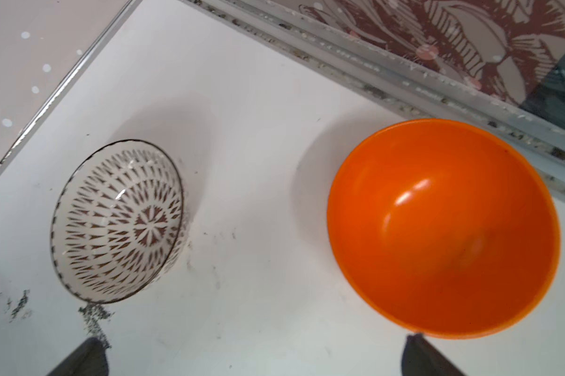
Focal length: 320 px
- Of the right or left border of the picture, which does the orange bowl @ column 444, row 231 sit nearer to?
(A) left
(B) right
- (B)
- If the camera had to face away from the orange bowl @ column 444, row 231, which way would it rotate, right or left?
(A) left
(B) right
- (A)
